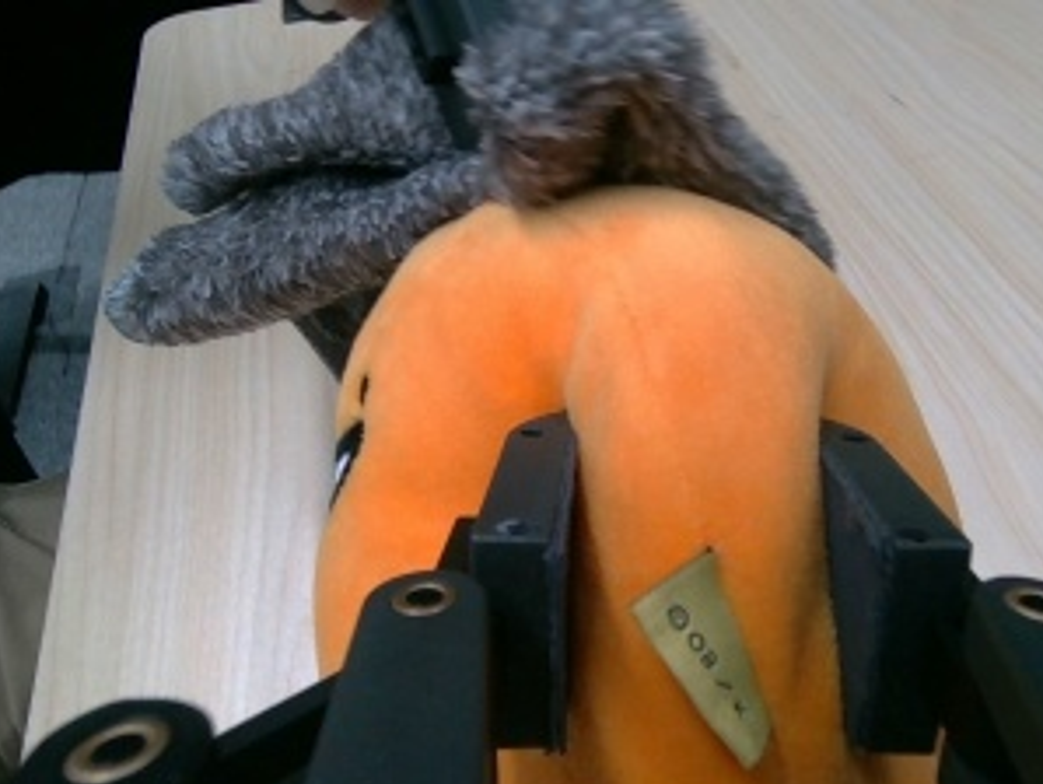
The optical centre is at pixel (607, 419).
How is the small gold tag positioned relative to the camera? Give its x, y, z in metres, where the axes are x right, y down, z forward.
(0.011, 0.026, 0.081)
How many metres is the orange plush from the camera along each axis? The axes are x right, y down, z forward; give signed x, y, z.
(0.006, -0.010, 0.088)
What is the position of the grey fuzz in metres, measured from the camera along the axes x right, y down, z forward?
(-0.044, -0.047, 0.143)
